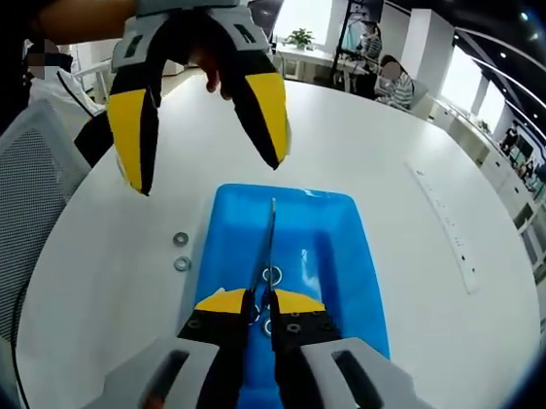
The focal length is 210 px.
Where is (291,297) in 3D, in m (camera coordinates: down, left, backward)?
(0.048, -0.010, -0.098)

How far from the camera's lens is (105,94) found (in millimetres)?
1958

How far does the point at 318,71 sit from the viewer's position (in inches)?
91.15

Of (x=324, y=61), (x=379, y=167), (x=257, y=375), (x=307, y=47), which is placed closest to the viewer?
(x=257, y=375)

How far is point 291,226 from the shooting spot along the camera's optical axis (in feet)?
0.669

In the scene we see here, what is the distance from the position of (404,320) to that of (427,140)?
2.044 feet

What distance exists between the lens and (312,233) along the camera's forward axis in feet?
0.678

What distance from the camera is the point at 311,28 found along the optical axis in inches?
108.06

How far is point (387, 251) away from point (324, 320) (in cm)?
17.6

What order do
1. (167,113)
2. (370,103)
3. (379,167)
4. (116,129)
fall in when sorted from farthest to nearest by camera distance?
(370,103), (167,113), (379,167), (116,129)

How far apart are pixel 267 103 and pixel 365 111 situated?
0.601 meters

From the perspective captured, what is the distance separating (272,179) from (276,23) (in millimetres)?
731

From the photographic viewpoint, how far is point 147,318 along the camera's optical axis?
12.8cm

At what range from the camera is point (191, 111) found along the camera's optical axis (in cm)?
38.2

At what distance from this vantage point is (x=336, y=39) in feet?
9.267

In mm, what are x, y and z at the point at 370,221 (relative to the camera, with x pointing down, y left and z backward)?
(21, -123, -239)

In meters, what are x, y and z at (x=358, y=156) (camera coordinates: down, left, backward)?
(-0.084, -0.156, -0.341)

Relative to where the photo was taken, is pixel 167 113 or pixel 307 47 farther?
pixel 307 47

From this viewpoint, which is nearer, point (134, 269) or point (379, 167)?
point (134, 269)

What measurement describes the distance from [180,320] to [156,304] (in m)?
0.025

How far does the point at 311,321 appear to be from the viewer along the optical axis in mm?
76

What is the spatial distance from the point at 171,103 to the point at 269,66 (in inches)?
17.13

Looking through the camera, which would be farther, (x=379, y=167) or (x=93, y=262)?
(x=379, y=167)
